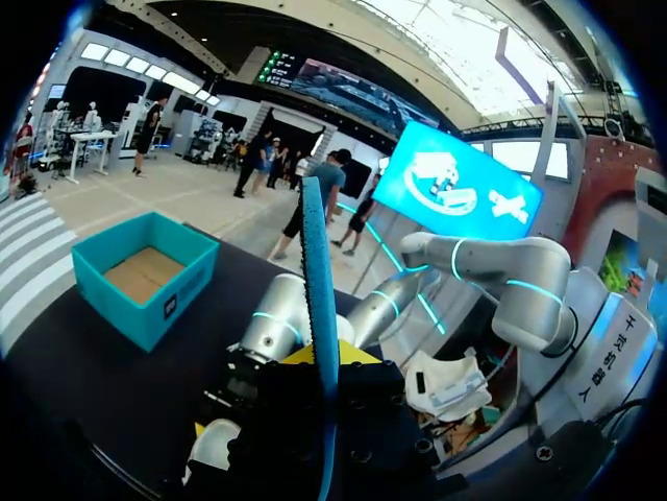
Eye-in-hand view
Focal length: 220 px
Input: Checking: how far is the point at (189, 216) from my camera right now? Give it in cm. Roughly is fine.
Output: Close to 262 cm.
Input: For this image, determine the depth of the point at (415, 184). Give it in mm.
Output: Around 1299 mm.
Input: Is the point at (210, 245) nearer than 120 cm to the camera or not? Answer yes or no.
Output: yes
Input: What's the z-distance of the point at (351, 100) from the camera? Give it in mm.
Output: Around 5861 mm.
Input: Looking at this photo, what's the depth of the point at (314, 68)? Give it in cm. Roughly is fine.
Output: I'd estimate 553 cm.
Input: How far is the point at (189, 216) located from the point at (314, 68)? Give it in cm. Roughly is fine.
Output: 669 cm or so.
